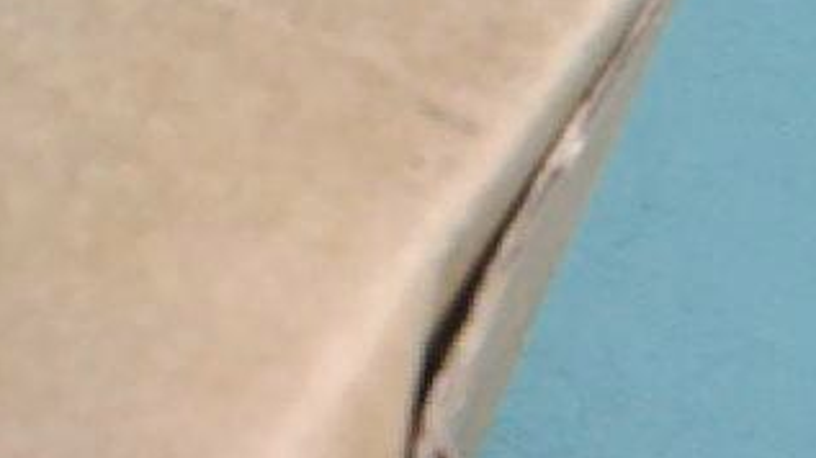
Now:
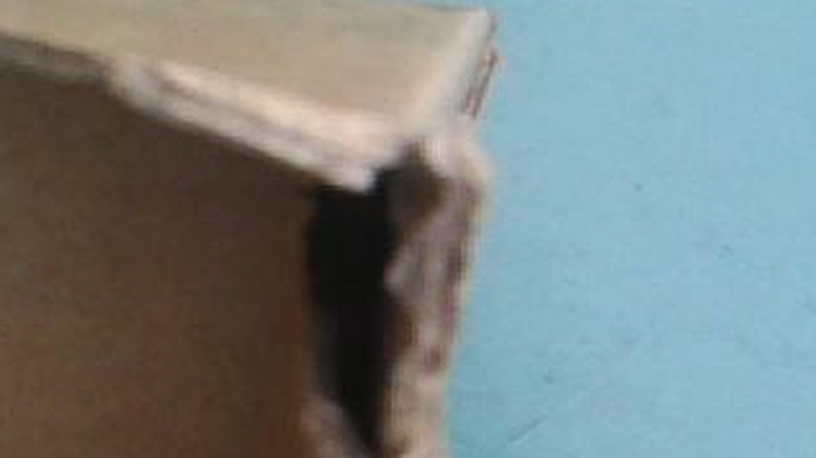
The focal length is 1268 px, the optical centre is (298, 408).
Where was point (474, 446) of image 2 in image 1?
[588, 248]
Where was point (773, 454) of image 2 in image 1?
[813, 268]
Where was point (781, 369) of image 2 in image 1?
out of view
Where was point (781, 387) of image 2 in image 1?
out of view
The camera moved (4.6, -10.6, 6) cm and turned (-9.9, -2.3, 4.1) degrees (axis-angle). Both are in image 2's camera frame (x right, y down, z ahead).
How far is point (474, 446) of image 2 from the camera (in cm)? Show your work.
Match in image 1: (588, 248)
Lens distortion: small
With the camera's turn undone = (588, 248) rotated by (9.9, 2.3, -4.1) degrees = (634, -8)
Shift in y = -8 − 446 = -454 px
Pixels from centre = -8 − 408 = -416 px
Depth = (focal length × move down − pixels from centre × move ahead) / shift = (1268 × (-10.6) − (-416) × 6) / (-454) = (-13440.8 − (-2496)) / (-454) = -10944.8 / (-454) = 24.1 cm
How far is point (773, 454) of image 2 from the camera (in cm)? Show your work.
Match in image 1: (813, 268)
Lens distortion: small
With the camera's turn undone = (813, 268) rotated by (9.9, 2.3, -4.1) degrees = (874, -6)
Shift in y = -6 − 454 = -460 px
Pixels from centre = -6 − 408 = -414 px
Depth = (focal length × move down − pixels from centre × move ahead) / shift = (1268 × (-10.6) − (-414) × 6) / (-460) = (-13440.8 − (-2484)) / (-460) = -10956.8 / (-460) = 23.8 cm
